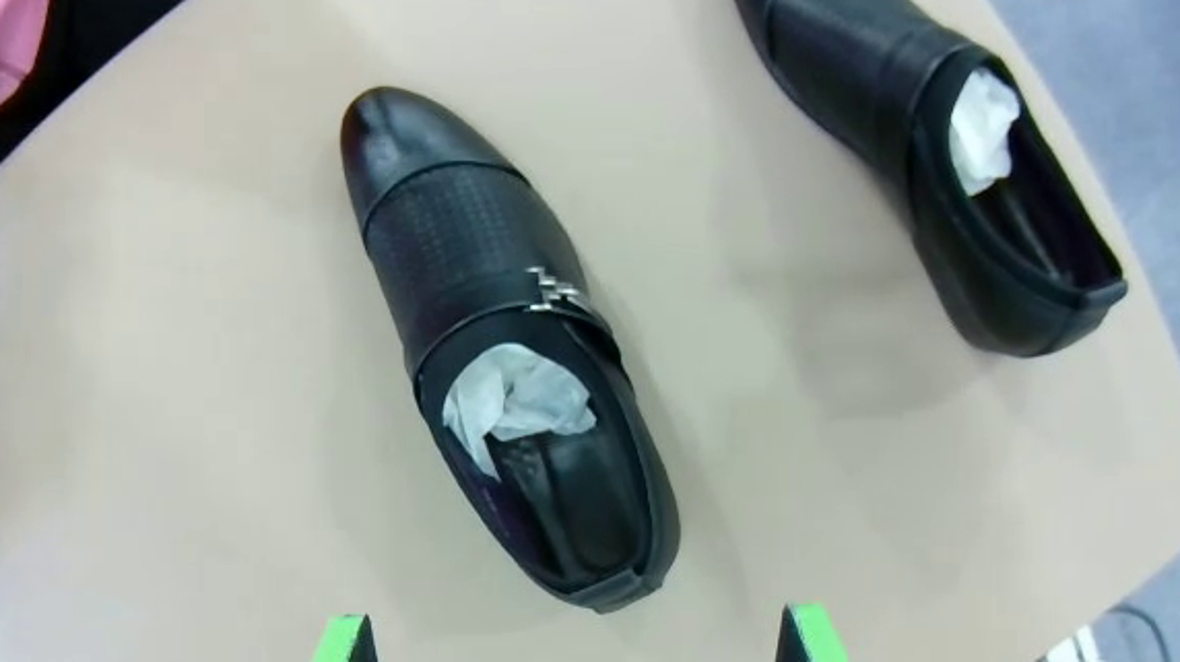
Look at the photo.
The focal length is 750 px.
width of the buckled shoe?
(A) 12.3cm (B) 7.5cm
B
